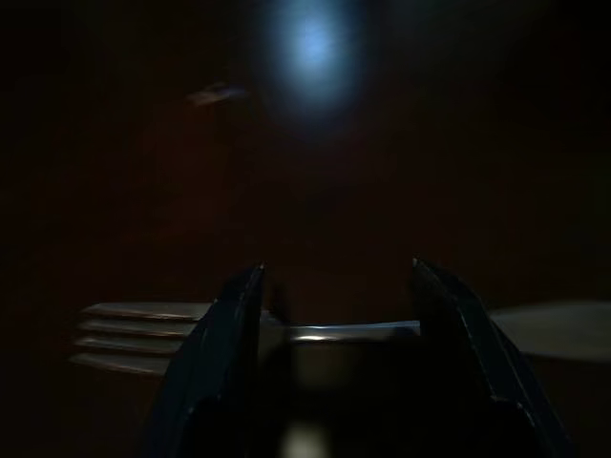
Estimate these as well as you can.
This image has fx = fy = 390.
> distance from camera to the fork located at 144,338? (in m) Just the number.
0.121
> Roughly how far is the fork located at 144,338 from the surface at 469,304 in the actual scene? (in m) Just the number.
0.096
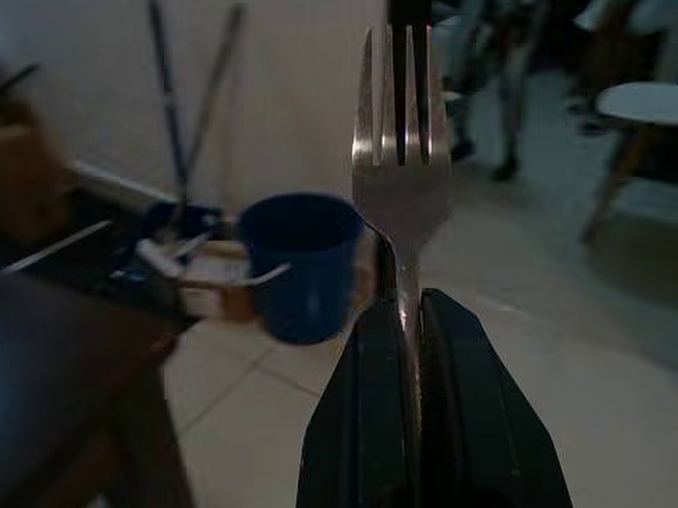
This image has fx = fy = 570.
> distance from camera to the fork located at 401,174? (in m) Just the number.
0.120
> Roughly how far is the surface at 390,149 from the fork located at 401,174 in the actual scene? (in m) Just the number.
0.006
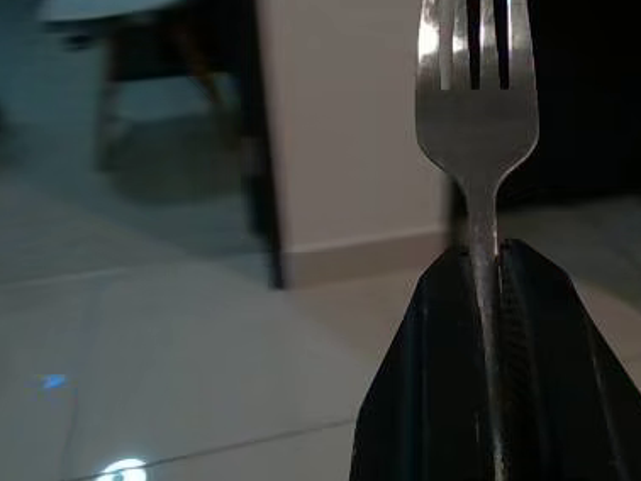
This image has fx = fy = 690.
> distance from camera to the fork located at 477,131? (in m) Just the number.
0.110
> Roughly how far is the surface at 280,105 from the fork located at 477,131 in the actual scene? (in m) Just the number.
0.992
